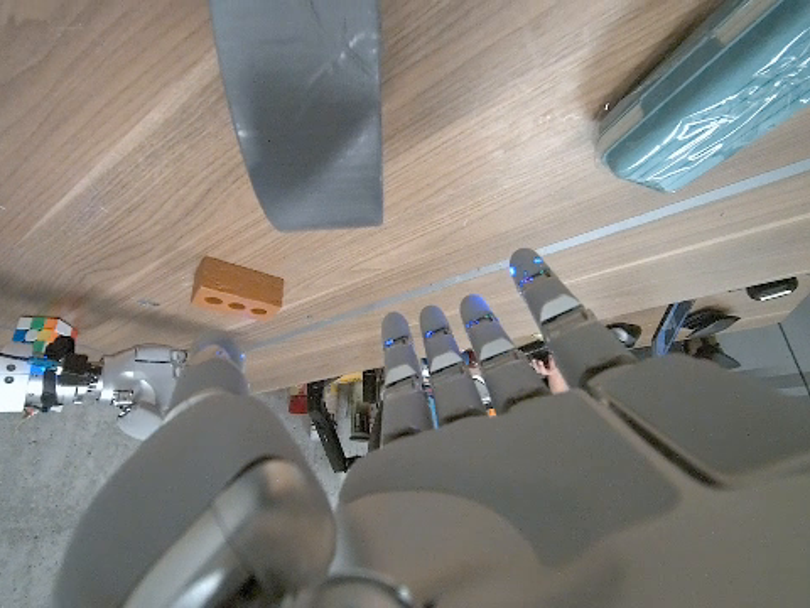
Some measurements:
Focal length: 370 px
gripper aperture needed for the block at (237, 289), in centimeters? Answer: 5.9 centimeters.
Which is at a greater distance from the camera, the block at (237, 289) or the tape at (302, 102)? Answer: The block.
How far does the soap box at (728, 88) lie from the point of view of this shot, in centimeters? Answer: 21.2 centimeters.
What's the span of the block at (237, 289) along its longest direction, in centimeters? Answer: 10.3 centimeters.
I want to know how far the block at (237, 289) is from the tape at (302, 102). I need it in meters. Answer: 0.353 meters.
